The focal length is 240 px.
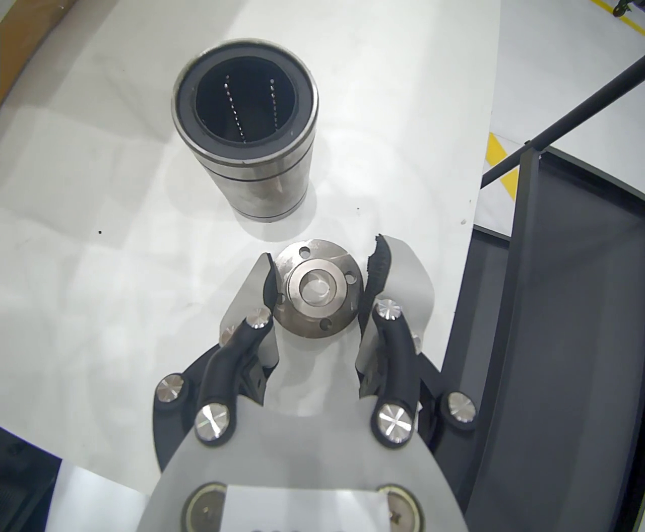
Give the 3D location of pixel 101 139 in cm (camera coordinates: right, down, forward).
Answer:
(-13.7, -7.9, 15.0)

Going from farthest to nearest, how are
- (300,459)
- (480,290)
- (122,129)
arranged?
(480,290), (122,129), (300,459)

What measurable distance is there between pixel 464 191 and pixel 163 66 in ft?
0.735

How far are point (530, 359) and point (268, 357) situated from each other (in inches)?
17.42

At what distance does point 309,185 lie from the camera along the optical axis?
0.501 ft

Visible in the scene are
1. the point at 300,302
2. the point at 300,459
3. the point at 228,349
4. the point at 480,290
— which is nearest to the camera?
the point at 300,459

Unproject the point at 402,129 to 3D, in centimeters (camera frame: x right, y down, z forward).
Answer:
(6.2, -9.0, 16.1)

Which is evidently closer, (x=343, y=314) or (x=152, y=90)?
(x=343, y=314)

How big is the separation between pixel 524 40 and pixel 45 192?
1778 mm

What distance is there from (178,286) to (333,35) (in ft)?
0.677

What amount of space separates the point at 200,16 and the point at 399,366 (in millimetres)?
255

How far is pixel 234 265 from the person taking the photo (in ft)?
0.475

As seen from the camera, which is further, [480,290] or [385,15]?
[480,290]

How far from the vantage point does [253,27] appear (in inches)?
6.49

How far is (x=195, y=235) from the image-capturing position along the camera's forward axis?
0.478ft

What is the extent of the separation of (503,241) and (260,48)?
92.2 centimetres

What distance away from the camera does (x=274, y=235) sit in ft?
0.486

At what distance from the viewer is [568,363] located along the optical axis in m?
0.344

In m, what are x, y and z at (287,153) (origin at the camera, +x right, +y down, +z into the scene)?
(-0.008, -0.037, 0.083)

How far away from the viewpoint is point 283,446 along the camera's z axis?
0.055 m

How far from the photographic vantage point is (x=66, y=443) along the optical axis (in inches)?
5.03

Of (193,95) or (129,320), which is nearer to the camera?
(193,95)

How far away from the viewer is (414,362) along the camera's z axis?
0.073m
